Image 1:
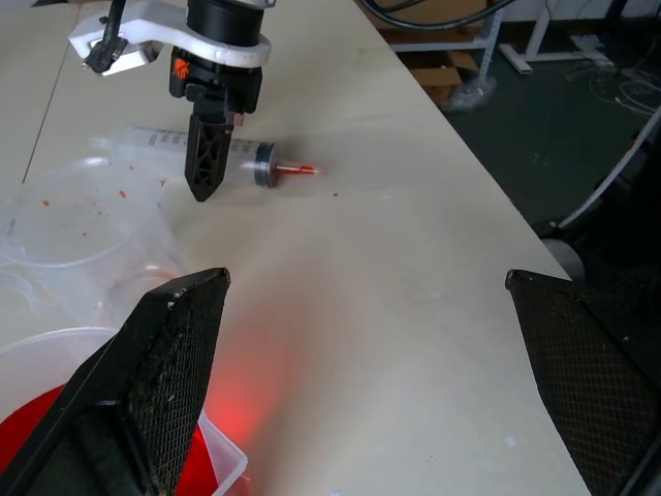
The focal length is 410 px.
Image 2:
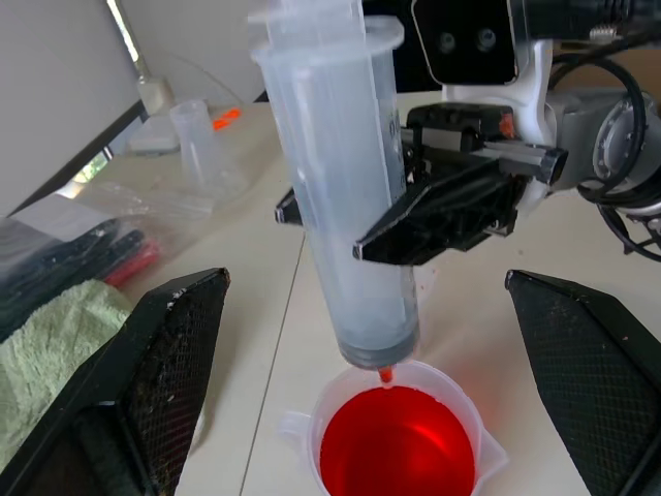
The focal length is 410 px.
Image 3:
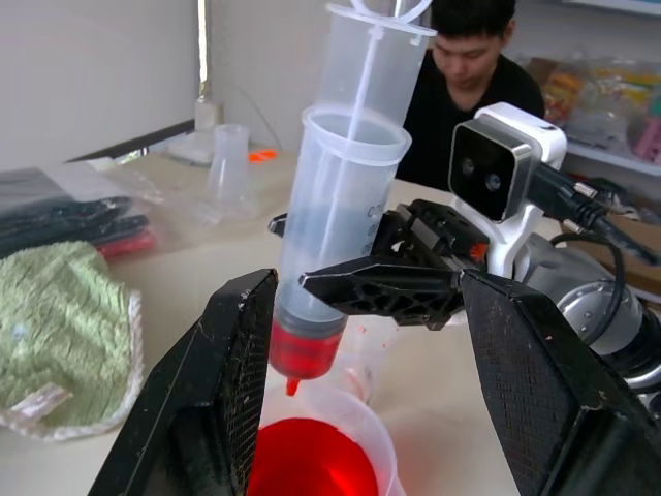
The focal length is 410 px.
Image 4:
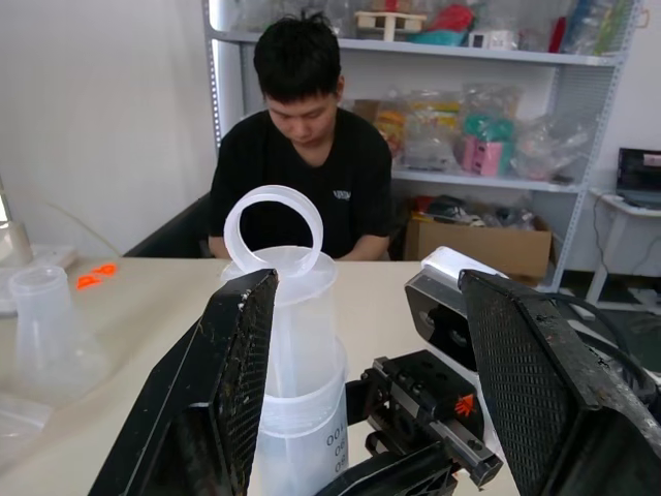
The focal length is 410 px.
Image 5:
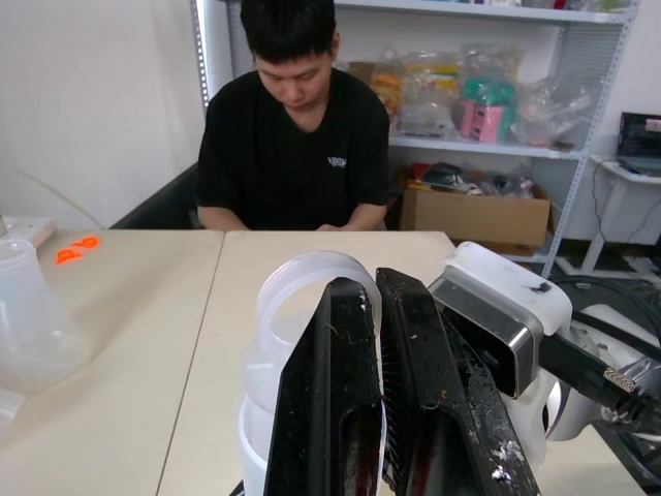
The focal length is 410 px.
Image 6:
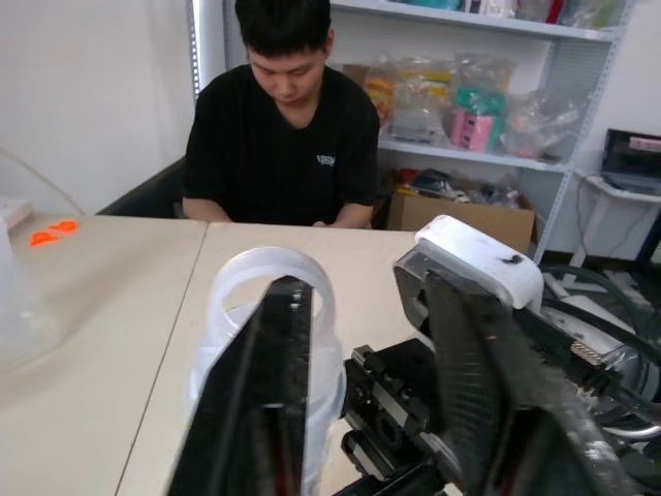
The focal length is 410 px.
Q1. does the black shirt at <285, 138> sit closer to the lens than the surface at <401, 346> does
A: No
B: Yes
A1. A

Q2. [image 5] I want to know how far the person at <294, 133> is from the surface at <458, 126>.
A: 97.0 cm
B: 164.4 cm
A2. A

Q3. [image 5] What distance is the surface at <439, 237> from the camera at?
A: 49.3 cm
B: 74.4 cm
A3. B

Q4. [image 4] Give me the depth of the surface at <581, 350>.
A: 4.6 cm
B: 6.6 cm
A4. B

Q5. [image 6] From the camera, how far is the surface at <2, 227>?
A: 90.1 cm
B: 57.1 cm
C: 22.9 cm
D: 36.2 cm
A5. D

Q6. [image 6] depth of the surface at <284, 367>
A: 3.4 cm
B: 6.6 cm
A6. B

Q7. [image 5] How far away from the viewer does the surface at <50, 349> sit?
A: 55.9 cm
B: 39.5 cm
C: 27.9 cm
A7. B

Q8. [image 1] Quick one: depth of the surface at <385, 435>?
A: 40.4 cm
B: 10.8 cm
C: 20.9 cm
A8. C

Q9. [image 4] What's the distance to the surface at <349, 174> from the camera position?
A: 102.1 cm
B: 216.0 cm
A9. A

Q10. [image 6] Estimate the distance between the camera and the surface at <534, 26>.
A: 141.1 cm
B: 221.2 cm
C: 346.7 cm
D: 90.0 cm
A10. A

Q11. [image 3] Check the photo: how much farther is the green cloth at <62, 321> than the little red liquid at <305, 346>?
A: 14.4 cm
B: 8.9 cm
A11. A

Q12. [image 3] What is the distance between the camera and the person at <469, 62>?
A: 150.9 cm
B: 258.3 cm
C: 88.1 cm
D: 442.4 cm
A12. C

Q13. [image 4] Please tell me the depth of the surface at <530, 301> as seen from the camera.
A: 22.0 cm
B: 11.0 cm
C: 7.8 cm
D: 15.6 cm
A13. C

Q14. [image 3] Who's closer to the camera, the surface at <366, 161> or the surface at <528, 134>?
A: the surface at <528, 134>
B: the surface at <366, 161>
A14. B

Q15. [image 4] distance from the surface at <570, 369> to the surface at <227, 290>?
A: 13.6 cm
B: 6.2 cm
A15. B

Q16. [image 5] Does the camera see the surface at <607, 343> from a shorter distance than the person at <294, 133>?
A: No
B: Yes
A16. B

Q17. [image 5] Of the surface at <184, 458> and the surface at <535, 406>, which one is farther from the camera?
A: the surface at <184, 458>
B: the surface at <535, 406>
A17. A

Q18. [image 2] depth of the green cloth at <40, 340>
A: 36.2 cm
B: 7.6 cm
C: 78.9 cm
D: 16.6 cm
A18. A

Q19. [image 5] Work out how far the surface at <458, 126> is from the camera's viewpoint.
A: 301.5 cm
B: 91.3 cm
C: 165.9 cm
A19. C

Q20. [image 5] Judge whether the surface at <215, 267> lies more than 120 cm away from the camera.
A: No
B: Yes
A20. A

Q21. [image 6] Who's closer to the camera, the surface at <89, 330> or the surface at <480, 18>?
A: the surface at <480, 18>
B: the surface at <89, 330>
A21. B

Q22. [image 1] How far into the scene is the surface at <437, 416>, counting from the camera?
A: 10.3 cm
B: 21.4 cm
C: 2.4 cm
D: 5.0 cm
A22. B

